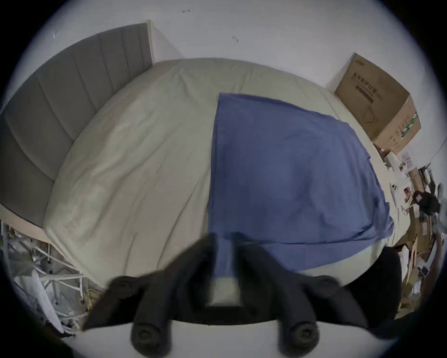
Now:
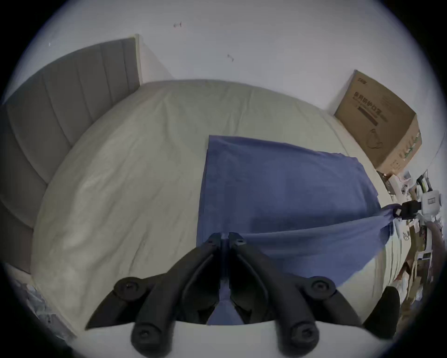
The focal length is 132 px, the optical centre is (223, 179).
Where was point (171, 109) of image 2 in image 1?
[187, 78]
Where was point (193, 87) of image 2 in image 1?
[203, 63]
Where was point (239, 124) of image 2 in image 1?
[242, 87]
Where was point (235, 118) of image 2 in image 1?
[239, 83]
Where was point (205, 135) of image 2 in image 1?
[217, 92]
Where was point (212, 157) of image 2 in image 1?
[223, 103]
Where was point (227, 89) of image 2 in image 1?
[232, 65]
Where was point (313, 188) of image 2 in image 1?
[302, 129]
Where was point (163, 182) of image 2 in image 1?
[187, 116]
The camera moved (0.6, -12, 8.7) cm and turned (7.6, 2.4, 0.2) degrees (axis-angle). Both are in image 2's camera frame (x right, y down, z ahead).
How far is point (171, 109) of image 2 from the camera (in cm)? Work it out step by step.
In image 1: (187, 78)
Lens distortion: too large to triangulate
Depth ≈ 38.9 cm
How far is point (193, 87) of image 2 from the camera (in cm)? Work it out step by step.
In image 1: (203, 63)
Lens distortion: too large to triangulate
Depth ≈ 55.2 cm
